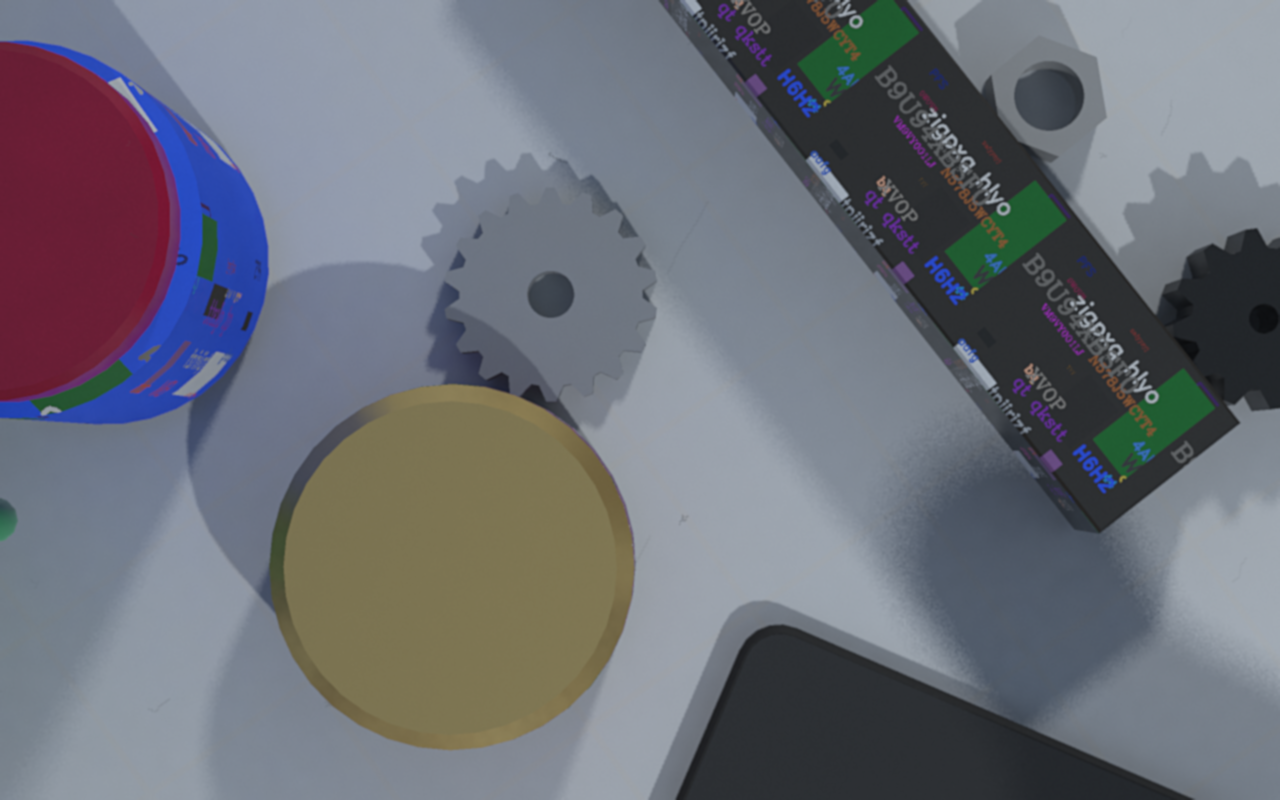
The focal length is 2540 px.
- Quick one: depth of the gear at (531,257)? Roughly is fine. Reply in plain English.
- Along the camera's viewing axis, the gear at (531,257) is 0.61 m out.
- How far off is the nut at (1076,76) from whoever took this picture? Roughly is fine. Reply in plain English.
- The nut at (1076,76) lies at roughly 0.61 m from the camera.
- What's the distance to the can at (452,567) from the camera position? Roughly is fine. Reply in plain English.
- The range from the camera to the can at (452,567) is 0.59 m.
- Is point (934,139) less than 1 m away from where the picture was taken? Write 1 for yes and 0 for no.
- 1
- How far is point (851,96) from me, looking through this camera? Roughly is fine. Reply in plain English.
- Seen from the camera, point (851,96) lies at a depth of 0.59 m.
- Camera-to-point (930,736) range? Roughly is fine. Reply in plain English.
- Point (930,736) is at a depth of 0.61 m.
- What's the range from the camera to point (449,614)? Roughly is fine. Reply in plain English.
- The camera is separated from point (449,614) by 0.59 m.
- Using depth, how far is the can at (452,567) from point (1059,228)? Roughly is fine. Reply in plain English.
- Measured in 3D, the distance from the can at (452,567) to point (1059,228) is 0.16 m.
